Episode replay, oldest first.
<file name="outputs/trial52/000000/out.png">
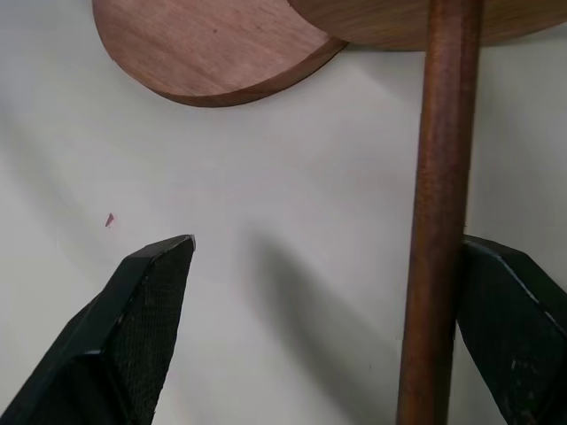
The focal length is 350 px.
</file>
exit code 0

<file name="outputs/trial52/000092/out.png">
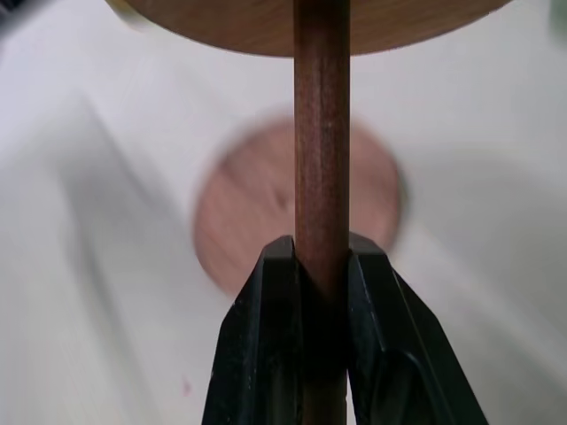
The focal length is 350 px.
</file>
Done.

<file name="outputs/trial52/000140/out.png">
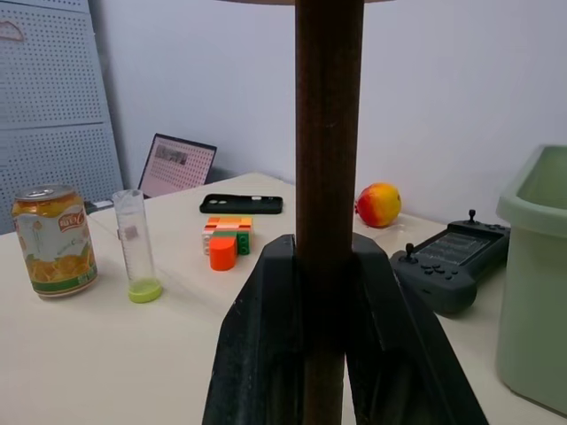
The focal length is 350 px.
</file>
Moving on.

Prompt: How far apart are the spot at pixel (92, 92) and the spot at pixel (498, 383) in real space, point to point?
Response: 143.0 centimeters

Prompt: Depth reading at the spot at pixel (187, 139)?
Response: 103.6 centimeters

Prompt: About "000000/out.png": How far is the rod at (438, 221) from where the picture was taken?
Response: 7.6 centimeters

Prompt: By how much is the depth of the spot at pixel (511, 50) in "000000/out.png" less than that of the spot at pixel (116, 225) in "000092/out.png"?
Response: 16.4 centimeters

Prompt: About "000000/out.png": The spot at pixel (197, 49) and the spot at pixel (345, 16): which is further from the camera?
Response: The spot at pixel (197, 49)

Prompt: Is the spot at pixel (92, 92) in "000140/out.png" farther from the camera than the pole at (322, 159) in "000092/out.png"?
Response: Yep

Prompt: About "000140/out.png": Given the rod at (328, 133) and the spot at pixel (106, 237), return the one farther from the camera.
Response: The spot at pixel (106, 237)

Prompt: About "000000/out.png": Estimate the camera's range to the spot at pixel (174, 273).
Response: 8.5 centimeters

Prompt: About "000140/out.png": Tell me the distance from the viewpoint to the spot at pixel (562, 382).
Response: 22.9 centimeters

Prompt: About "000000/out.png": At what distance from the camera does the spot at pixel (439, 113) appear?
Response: 7.4 centimeters

